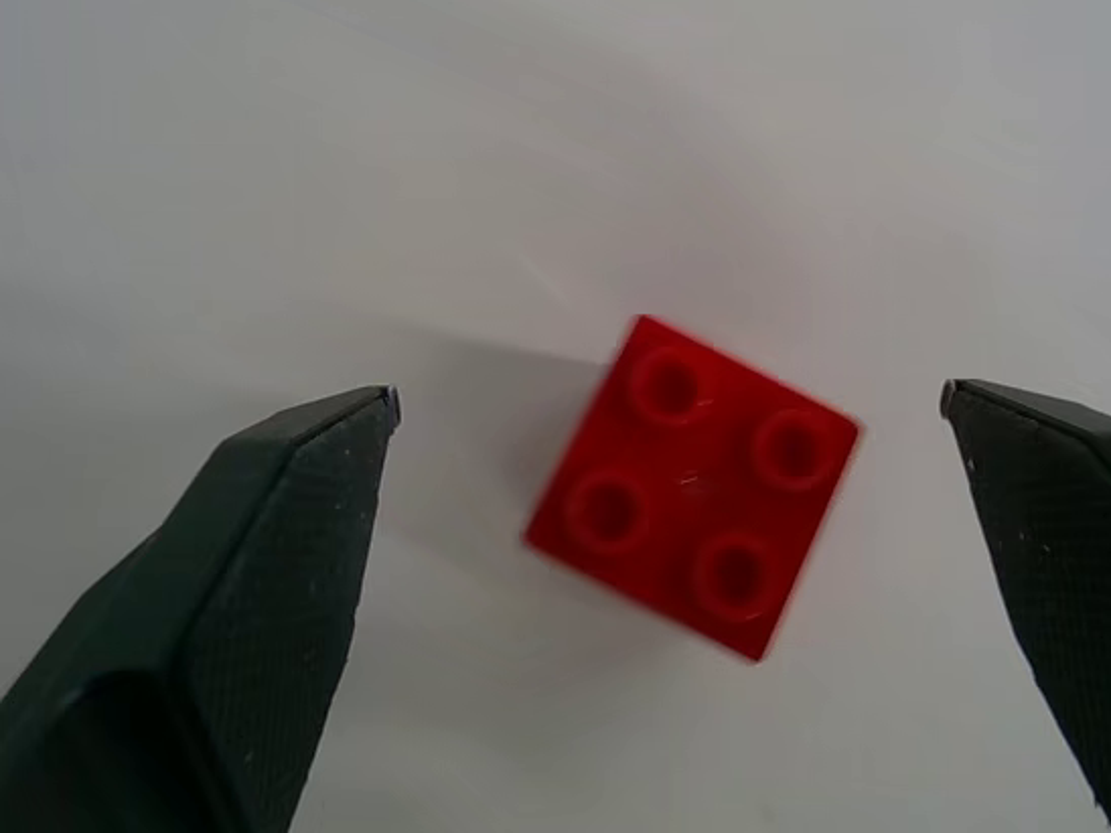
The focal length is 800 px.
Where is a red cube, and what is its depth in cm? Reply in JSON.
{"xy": [694, 483], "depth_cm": 10.0}
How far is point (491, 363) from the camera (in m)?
0.13
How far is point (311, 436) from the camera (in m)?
0.08
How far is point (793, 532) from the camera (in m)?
0.10
